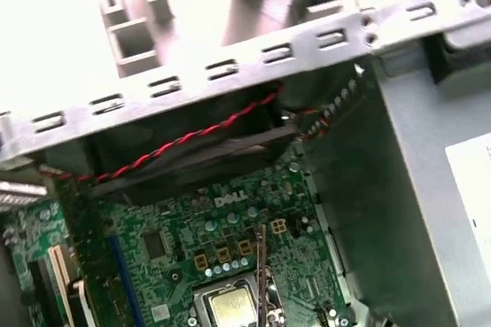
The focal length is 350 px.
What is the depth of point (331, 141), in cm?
22.5
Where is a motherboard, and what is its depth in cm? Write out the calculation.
Location: (154, 280)
Edges: (29, 309), (327, 233)
Size in the image = sqrt((327 - 29)^2 + (309 - 233)^2) = 308 px
True size: about 24.9 cm
Depth = focal length * true size / size in the image = 350 * 24.9 / 308 = 28.3 cm
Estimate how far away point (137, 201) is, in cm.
21.2
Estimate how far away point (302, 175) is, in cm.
29.0
